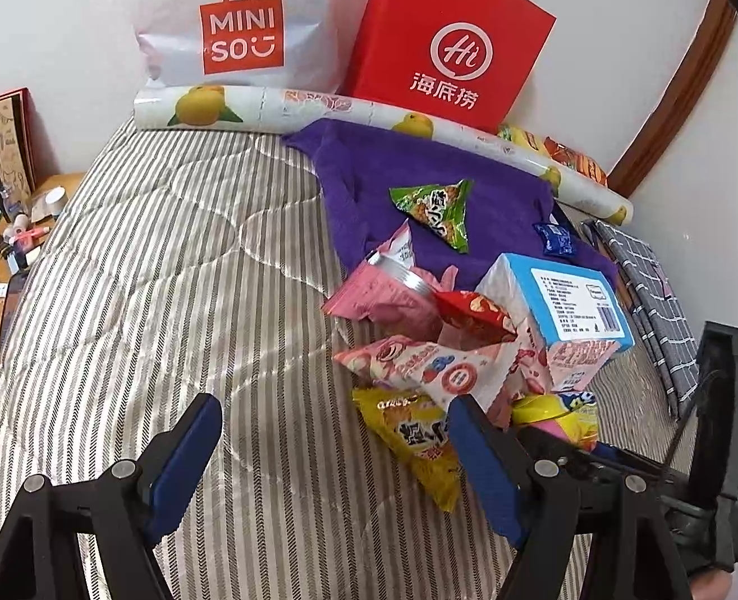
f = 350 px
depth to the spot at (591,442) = 0.181 meters
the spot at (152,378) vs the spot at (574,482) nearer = The spot at (574,482)
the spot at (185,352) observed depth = 0.189 meters
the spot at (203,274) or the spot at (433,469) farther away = The spot at (203,274)
